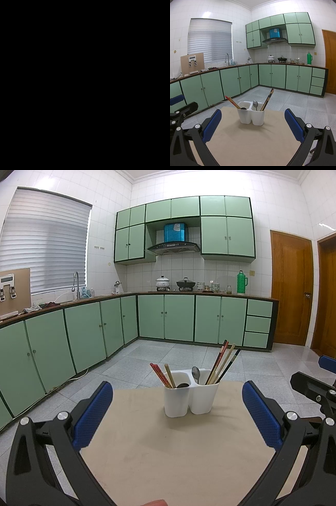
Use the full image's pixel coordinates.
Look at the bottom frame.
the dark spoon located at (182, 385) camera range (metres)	0.37
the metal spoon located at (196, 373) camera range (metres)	0.43
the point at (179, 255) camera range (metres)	2.59
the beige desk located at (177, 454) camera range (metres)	0.30
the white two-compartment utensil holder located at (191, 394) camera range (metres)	0.39
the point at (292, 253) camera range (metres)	1.84
